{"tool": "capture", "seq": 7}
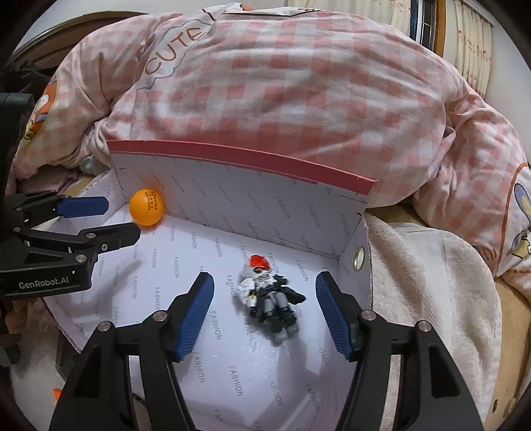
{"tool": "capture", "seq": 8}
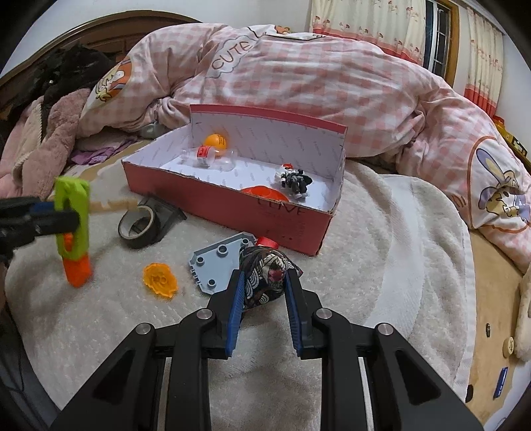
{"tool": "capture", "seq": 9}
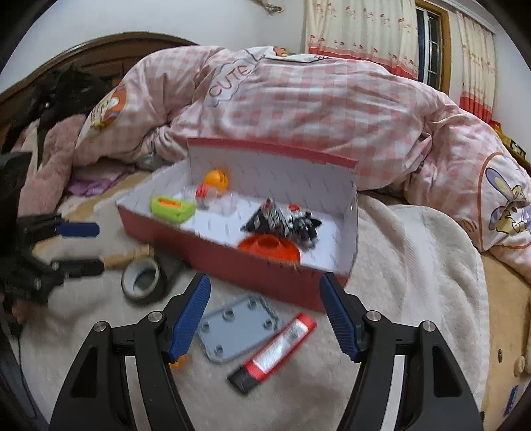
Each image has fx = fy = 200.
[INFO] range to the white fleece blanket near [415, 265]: 194mm
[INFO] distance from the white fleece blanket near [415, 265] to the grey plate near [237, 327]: 211mm
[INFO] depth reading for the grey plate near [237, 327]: 151mm
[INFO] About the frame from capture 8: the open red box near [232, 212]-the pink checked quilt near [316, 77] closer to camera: The open red box
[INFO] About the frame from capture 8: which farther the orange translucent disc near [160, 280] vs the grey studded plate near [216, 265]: The grey studded plate
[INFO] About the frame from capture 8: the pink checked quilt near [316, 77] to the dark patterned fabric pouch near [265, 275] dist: 317mm
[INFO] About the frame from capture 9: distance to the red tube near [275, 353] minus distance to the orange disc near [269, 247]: -83mm
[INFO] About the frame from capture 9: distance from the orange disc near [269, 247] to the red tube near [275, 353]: 109mm
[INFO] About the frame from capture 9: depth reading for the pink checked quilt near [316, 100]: 264mm
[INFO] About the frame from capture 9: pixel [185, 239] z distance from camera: 179mm
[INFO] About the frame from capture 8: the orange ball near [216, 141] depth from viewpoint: 313mm
